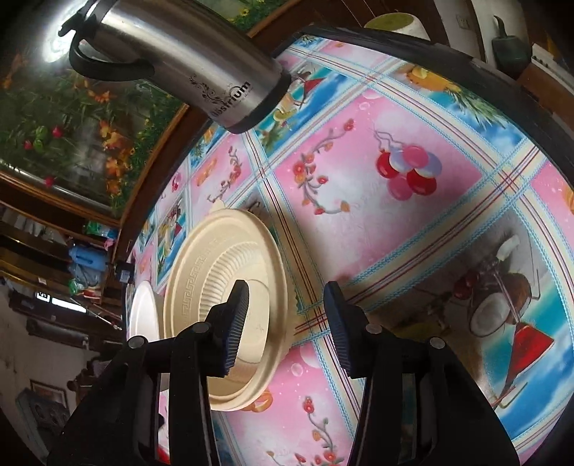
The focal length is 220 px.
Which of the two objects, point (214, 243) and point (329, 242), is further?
point (214, 243)

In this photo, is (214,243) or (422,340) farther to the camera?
(214,243)

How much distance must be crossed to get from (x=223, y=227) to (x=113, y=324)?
7.795ft

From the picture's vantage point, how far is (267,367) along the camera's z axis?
90mm

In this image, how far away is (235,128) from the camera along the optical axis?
10.54 inches

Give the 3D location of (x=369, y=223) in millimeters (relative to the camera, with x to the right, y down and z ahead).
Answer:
(52, -7, 128)

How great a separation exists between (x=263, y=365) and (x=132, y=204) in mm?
1391

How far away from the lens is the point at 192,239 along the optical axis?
18.1 cm

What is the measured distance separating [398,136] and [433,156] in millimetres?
31

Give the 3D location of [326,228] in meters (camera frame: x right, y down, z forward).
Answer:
(0.028, -0.004, 0.148)

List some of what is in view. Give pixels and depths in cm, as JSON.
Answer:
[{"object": "white bowls", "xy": [144, 312], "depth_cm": 24.7}, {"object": "steel thermos jug", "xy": [187, 61], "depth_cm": 16.8}]

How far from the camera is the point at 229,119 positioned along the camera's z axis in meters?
0.251

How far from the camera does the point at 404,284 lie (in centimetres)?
10.4

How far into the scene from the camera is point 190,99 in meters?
0.217

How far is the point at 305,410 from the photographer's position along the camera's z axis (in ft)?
0.371

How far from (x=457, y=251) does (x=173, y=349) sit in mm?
134

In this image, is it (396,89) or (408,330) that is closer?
(408,330)

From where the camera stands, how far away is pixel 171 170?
450mm
